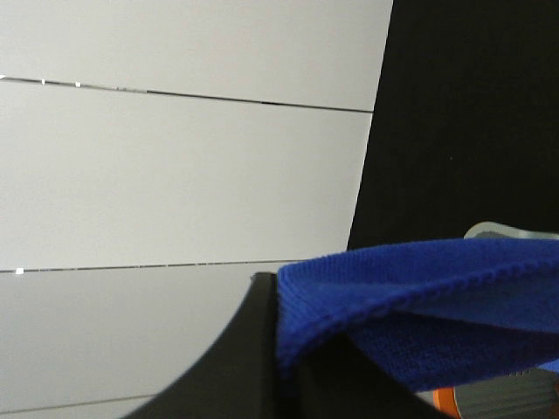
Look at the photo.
What is the depth value of the white panelled wall near [175, 175]?
=> ~71 centimetres.
What is the depth value of point [305, 91]?
=> ~72 centimetres.
What is the depth value of point [369, 388]?
=> ~7 centimetres.
What is the depth value of point [235, 188]?
=> ~75 centimetres.
What is the depth value of point [211, 252]?
=> ~79 centimetres.
What is the depth value of point [57, 159]?
=> ~65 centimetres.
